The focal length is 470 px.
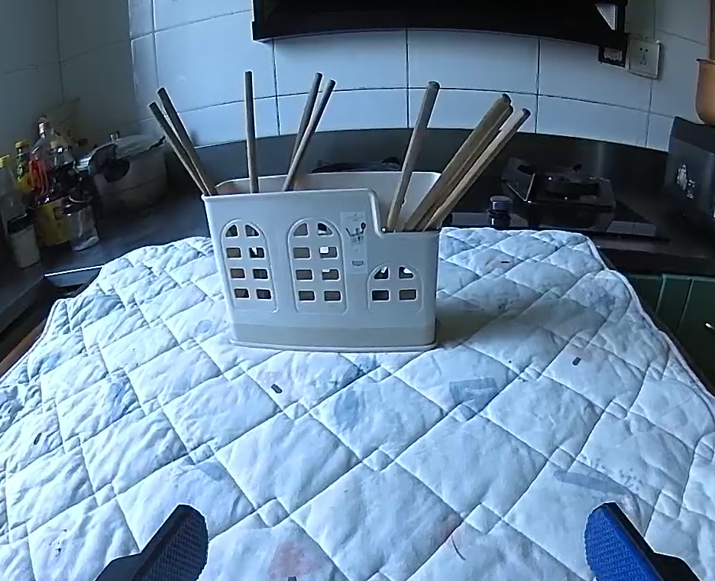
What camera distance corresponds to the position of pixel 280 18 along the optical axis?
993mm

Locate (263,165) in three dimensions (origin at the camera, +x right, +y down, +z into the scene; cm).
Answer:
(-24.5, -33.3, 119.5)

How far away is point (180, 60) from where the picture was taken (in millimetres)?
1099

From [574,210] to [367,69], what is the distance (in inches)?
23.87

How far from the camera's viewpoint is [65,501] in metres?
0.262

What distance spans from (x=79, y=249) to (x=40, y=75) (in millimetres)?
623

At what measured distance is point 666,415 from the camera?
0.975 feet

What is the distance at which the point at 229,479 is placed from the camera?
281 mm

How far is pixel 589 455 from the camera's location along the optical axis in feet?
0.902

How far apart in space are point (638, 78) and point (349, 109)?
77.5 cm

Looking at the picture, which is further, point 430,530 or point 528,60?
point 528,60

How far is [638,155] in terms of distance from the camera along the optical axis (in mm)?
1081

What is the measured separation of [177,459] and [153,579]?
0.246 meters

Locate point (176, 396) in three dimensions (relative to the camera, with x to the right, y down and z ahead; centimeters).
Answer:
(-15.3, 8.3, 36.7)

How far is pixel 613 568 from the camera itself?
3.12 inches

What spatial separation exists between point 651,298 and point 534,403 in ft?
1.801

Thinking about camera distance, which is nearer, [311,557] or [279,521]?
[311,557]

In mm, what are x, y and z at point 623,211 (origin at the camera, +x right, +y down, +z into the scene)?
(557, -191, 883)

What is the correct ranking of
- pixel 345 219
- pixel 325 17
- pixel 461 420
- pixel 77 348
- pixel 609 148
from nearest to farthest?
pixel 461 420
pixel 345 219
pixel 77 348
pixel 325 17
pixel 609 148

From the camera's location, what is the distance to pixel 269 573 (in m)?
0.213

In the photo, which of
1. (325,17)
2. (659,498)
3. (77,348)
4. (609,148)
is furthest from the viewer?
(609,148)

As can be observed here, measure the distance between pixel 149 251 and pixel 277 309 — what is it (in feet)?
1.350

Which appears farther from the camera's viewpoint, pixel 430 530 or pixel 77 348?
pixel 77 348
